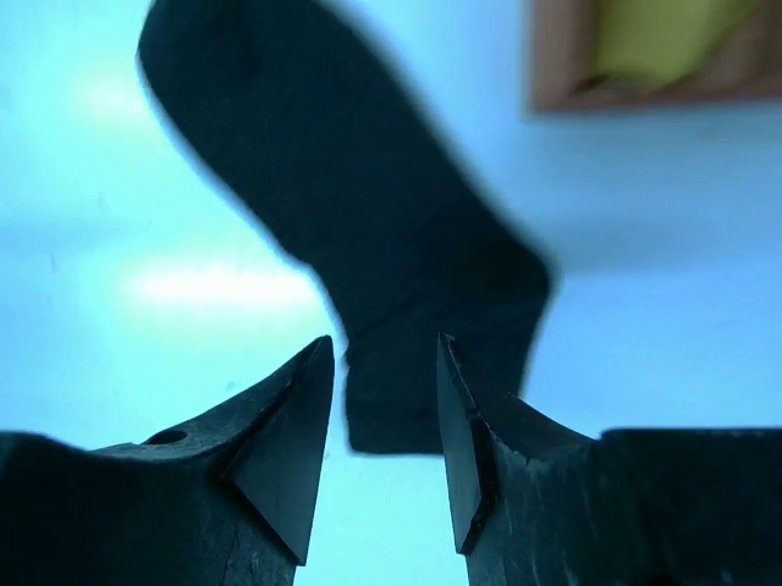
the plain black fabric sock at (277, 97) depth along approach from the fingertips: 11.4 cm
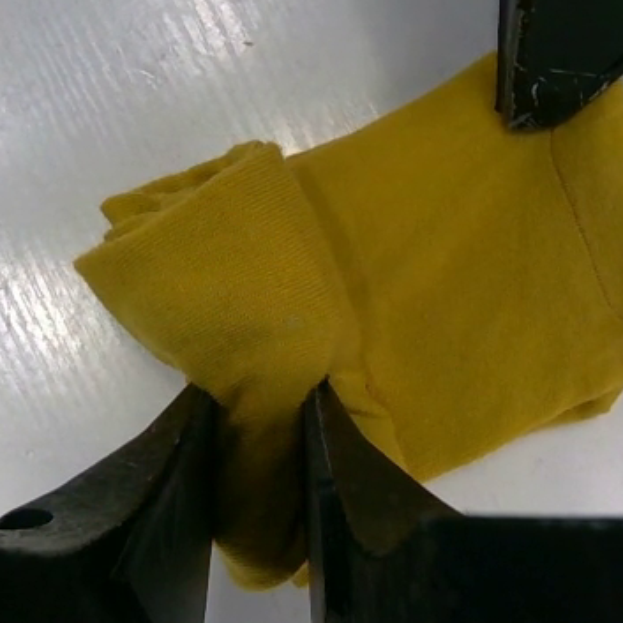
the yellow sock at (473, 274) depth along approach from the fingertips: 2.8 cm
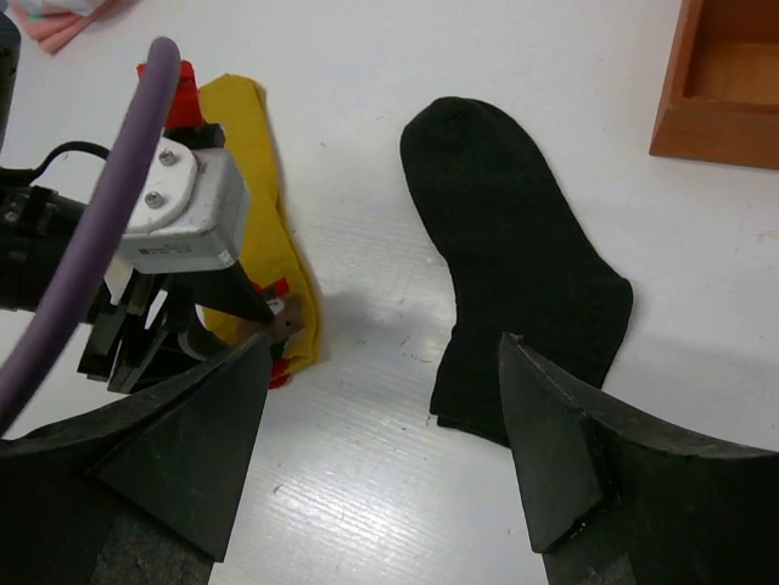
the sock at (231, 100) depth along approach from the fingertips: 30.8 cm
